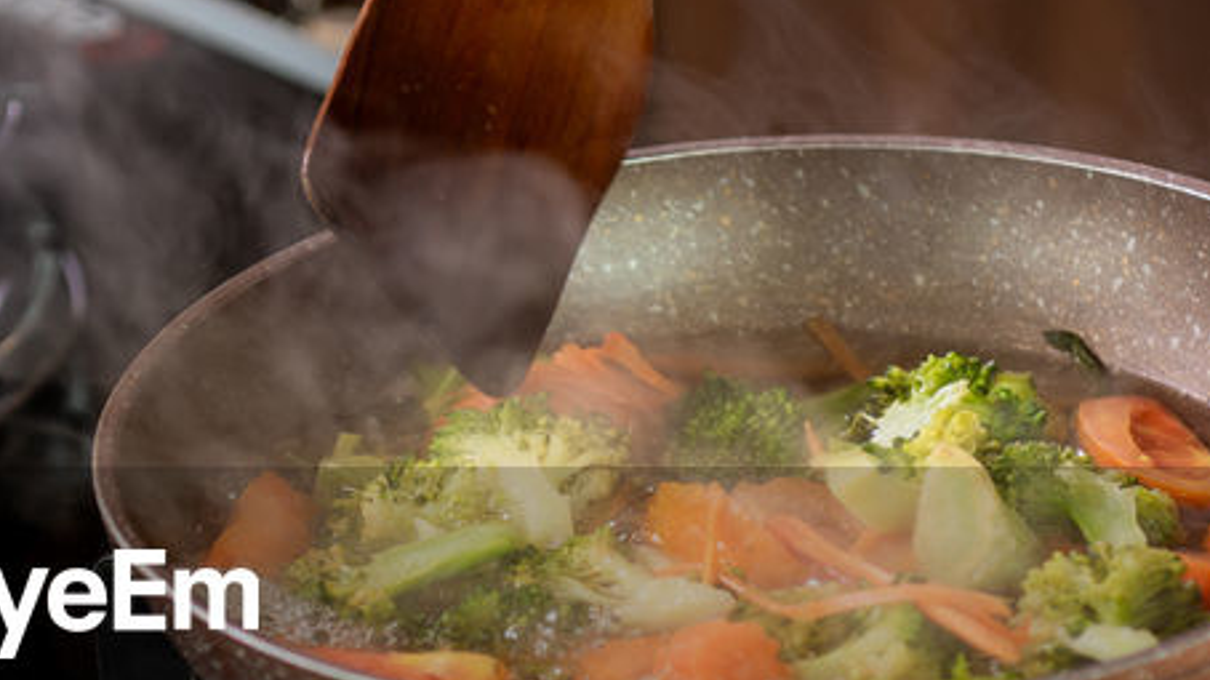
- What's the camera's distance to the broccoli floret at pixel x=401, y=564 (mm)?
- ~937 millimeters.
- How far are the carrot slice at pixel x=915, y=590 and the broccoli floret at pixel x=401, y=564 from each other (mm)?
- ~96 millimeters.
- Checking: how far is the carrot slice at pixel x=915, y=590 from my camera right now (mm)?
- ~911 millimeters.
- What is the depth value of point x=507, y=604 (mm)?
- ~929 millimeters.
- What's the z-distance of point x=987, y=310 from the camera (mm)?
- ~1033 millimeters.
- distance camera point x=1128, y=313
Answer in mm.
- ~1011 millimeters.
